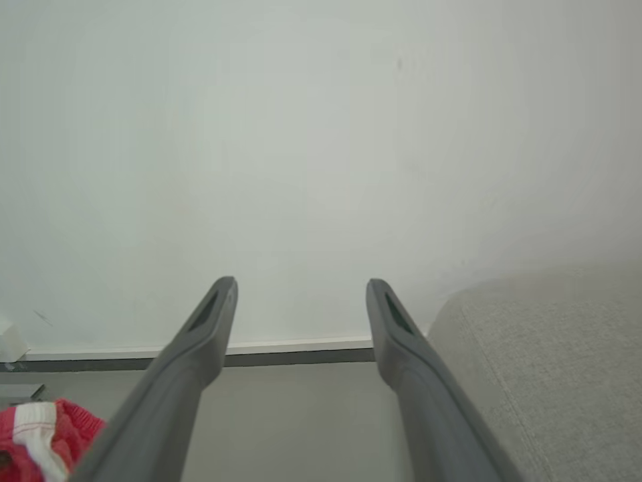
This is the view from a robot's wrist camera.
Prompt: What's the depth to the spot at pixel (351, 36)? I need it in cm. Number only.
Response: 51.1

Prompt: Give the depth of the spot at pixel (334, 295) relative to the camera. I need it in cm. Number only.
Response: 68.8

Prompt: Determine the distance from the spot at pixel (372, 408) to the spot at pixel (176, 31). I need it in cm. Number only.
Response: 76.0

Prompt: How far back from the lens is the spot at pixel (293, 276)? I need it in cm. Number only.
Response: 67.6

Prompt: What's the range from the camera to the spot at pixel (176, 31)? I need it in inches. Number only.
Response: 20.4

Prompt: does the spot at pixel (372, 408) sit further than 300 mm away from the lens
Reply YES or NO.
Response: YES.

